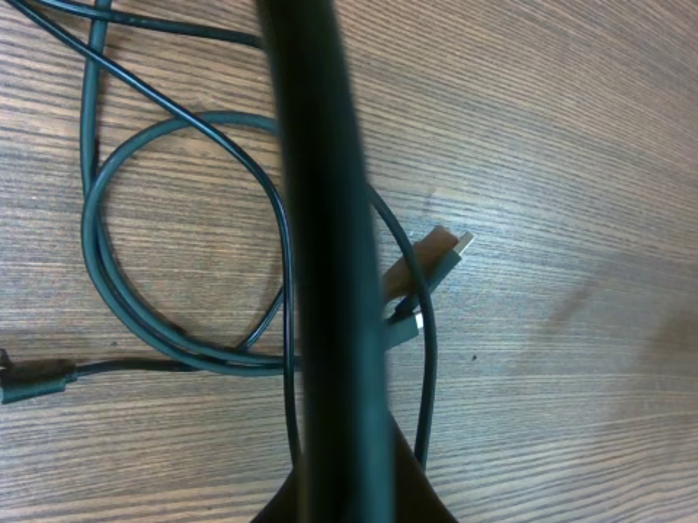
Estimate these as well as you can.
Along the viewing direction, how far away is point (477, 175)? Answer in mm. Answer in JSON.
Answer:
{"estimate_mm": 224}
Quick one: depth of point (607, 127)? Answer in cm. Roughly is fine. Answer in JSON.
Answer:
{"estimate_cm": 26}
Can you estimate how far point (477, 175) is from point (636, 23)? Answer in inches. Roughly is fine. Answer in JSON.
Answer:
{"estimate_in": 5}
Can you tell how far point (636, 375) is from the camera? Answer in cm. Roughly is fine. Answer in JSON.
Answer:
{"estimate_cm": 32}
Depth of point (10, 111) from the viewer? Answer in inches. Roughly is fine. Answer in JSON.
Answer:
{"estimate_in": 6}
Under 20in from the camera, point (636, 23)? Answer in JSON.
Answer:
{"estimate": true}
